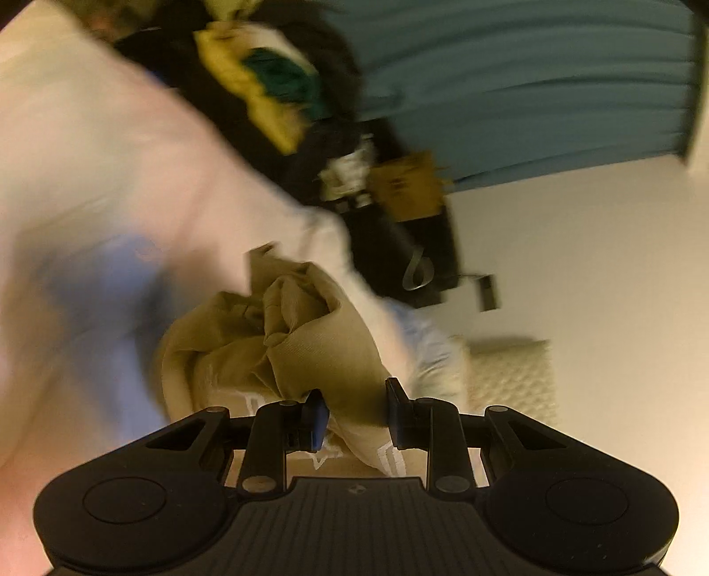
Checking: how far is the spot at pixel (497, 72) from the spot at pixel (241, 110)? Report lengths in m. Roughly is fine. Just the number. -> 0.99
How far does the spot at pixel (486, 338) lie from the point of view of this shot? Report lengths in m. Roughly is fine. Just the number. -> 1.37
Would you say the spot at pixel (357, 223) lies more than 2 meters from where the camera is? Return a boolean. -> False
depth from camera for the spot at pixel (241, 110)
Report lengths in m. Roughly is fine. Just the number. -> 0.69
